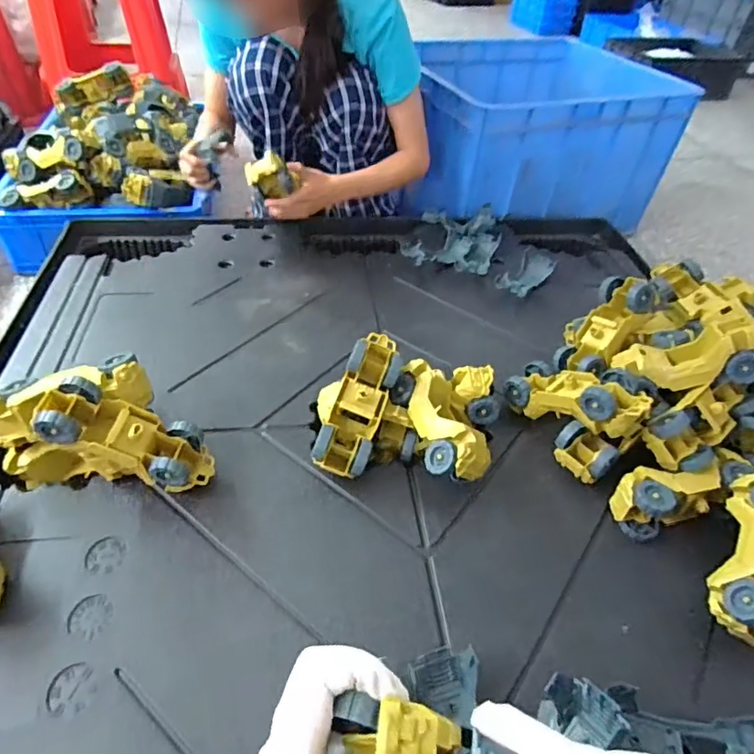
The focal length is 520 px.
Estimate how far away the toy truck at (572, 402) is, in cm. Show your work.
Opposite edges: (506, 381), (649, 417)
Actual size ~ 18.0 cm
Size in pixels = sqrt((649 - 506)**2 + (417 - 381)**2) = 147 px
Distance from the camera = focal length * actual size / size in pixels = 520 * 18.0 / 147 = 63.7 cm
